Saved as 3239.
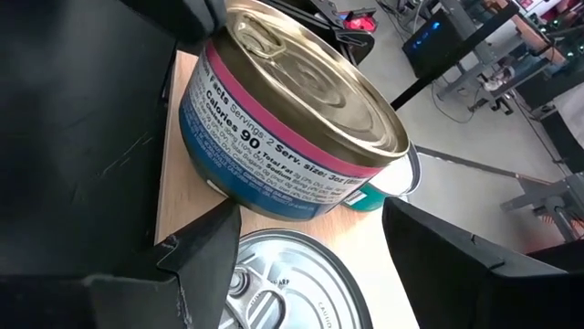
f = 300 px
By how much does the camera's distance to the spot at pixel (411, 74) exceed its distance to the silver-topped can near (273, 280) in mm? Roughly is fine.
about 2620 millimeters
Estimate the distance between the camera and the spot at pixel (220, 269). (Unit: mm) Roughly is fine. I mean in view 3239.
about 82 millimeters
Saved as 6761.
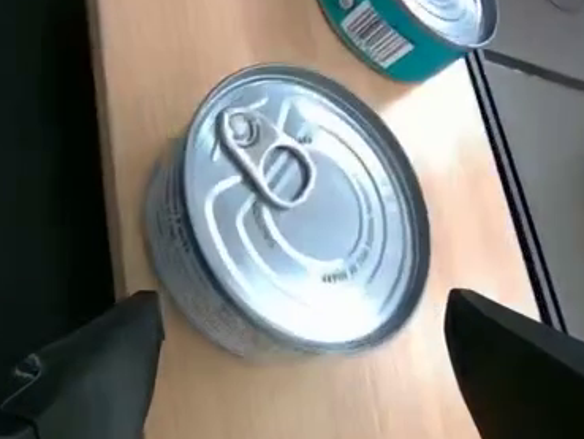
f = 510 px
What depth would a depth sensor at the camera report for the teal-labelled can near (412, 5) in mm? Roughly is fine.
about 204 millimeters
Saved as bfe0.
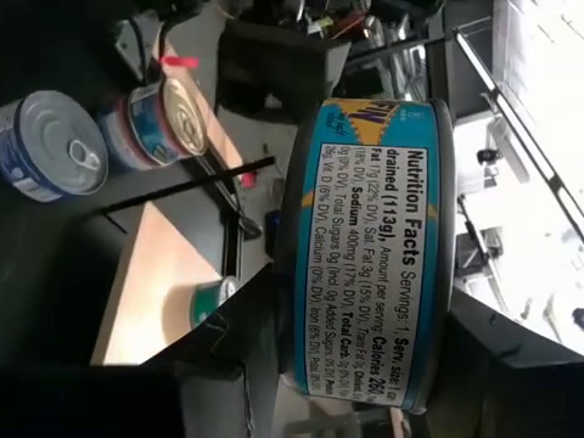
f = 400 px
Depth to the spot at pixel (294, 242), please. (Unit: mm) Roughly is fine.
about 85 millimeters
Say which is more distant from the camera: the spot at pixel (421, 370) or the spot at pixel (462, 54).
the spot at pixel (462, 54)
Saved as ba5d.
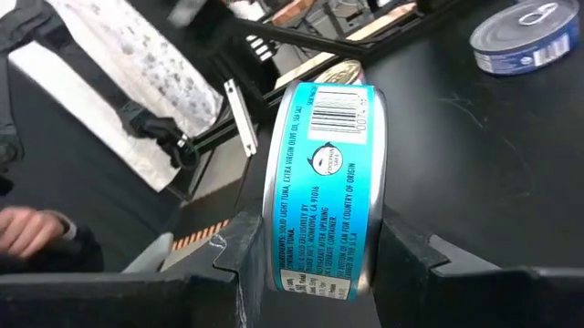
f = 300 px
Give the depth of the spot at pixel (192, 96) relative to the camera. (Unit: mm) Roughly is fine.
about 2972 millimeters
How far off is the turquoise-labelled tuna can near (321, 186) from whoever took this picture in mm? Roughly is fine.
about 87 millimeters
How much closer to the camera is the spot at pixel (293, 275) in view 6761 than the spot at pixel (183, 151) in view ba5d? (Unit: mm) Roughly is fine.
546 millimeters
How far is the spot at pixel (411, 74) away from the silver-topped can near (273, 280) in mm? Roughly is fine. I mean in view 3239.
about 2978 millimeters
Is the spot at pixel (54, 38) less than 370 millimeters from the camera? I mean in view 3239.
yes
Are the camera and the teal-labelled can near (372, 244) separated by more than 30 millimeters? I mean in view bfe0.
yes
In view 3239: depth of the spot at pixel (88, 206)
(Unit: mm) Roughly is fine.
about 170 millimeters
